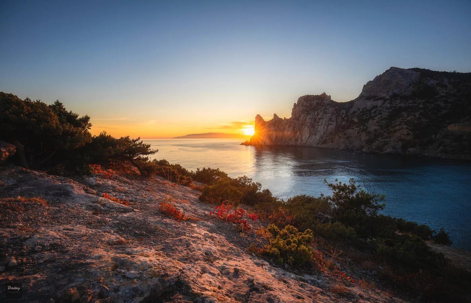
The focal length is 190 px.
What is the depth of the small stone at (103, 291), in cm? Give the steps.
Opposite edges: (103, 285), (103, 298)
True size ≈ 18.0 cm
Apparent size = 298 - 285 = 13 px
Distance from the camera = focal length × true size / apparent size = 190 × 18.0 / 13 = 263.1 cm
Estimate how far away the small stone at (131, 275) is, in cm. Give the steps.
Opposite edges: (124, 275), (138, 275)
True size ≈ 21.9 cm
Apparent size = 138 - 124 = 14 px
Distance from the camera = focal length × true size / apparent size = 190 × 21.9 / 14 = 297.2 cm
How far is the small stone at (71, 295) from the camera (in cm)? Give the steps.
Opposite edges: (63, 295), (80, 295)
True size ≈ 21.5 cm
Apparent size = 80 - 63 = 17 px
Distance from the camera = focal length × true size / apparent size = 190 × 21.5 / 17 = 240.3 cm
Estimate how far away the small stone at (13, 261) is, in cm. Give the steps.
Opposite edges: (7, 262), (21, 262)
True size ≈ 20.6 cm
Apparent size = 21 - 7 = 14 px
Distance from the camera = focal length × true size / apparent size = 190 × 20.6 / 14 = 279.6 cm
